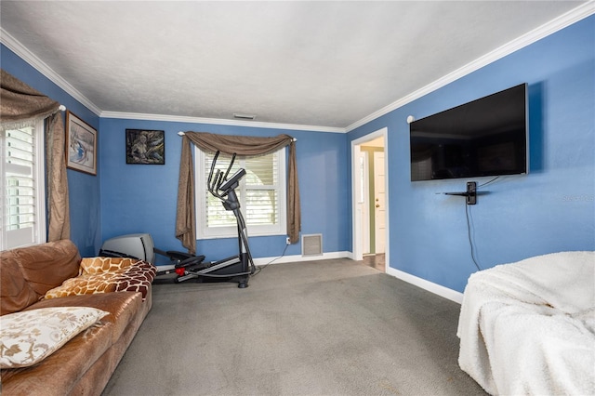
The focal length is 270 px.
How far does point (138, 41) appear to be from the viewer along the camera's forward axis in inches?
83.9

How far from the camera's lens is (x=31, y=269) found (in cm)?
194

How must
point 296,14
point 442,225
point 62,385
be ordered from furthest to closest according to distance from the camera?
point 442,225, point 296,14, point 62,385

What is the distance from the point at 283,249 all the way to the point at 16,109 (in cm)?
356

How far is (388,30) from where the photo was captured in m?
2.02

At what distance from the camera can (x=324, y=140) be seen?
4891mm

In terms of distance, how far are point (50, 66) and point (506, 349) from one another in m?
3.95

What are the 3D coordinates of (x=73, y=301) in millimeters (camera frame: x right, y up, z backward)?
(-1483, -687, -1810)

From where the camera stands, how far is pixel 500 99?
2203 mm

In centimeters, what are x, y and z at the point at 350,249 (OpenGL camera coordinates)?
(95, -92, -487)

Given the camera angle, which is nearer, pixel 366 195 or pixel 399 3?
pixel 399 3

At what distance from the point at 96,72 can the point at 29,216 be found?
1.45 metres

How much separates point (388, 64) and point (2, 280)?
3301 millimetres

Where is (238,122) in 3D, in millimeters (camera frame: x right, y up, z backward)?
(-947, 1215, -4375)

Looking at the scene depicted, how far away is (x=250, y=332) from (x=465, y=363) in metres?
1.53

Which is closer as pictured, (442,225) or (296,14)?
(296,14)

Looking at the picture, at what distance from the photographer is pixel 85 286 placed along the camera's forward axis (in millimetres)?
2092

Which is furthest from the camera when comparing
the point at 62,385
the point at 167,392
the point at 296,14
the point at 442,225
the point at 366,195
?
the point at 366,195

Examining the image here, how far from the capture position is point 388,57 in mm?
2414

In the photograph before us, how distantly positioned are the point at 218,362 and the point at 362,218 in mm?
3718

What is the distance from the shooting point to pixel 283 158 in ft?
15.2

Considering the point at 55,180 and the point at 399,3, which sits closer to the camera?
the point at 399,3

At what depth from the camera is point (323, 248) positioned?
485cm
